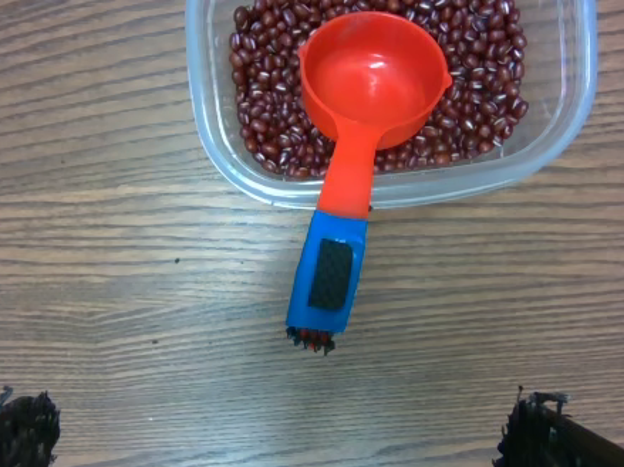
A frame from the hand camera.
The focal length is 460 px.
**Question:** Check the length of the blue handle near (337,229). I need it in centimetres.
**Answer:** 4.3

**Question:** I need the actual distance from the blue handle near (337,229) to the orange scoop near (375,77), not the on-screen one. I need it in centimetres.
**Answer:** 9.4

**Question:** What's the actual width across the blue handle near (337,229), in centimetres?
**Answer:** 2.3

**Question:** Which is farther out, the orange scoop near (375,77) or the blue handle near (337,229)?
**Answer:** orange scoop

